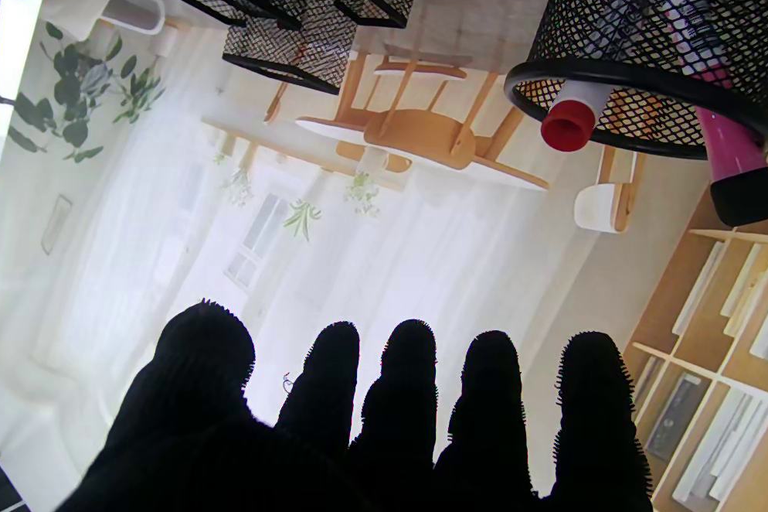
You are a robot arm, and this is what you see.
- Camera distance of the red cap @ x=570, y=122?
(1) 124 millimetres
(2) 80 millimetres
- 1
- will need to grip the red cap @ x=570, y=122, how wide is it
(1) 14 millimetres
(2) 28 millimetres
- 1
